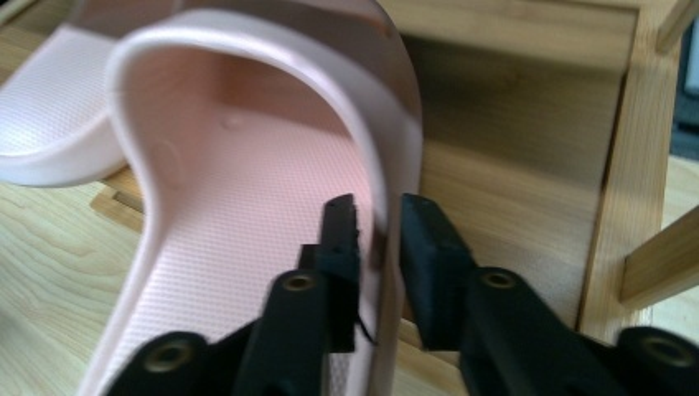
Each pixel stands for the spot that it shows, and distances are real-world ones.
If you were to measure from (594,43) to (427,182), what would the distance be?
0.125 metres

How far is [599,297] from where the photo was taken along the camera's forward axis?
0.126 metres

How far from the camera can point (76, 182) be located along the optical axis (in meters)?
0.171

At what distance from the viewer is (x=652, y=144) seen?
15.5 cm

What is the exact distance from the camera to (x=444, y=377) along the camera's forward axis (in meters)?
0.280

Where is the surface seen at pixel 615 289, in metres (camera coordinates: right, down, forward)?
(0.096, 0.033, 0.127)

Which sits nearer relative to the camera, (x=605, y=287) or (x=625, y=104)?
(x=605, y=287)

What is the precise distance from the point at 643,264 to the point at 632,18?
0.155 metres

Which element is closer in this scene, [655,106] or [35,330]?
[655,106]

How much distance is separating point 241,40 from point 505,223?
0.119 metres

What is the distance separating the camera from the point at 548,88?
181 millimetres

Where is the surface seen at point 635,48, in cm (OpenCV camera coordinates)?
(14.9, -7.8, 18.5)

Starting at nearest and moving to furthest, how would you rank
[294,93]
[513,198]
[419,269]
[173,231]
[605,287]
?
[419,269] < [605,287] < [513,198] < [173,231] < [294,93]

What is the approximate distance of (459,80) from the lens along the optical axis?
19.2 cm

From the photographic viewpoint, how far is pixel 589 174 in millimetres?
154

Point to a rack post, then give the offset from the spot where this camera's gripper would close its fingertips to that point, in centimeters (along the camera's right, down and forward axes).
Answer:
(632, 165), offset (11.2, -2.0, 3.9)

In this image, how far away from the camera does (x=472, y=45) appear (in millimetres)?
204

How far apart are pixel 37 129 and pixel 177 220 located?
73 millimetres
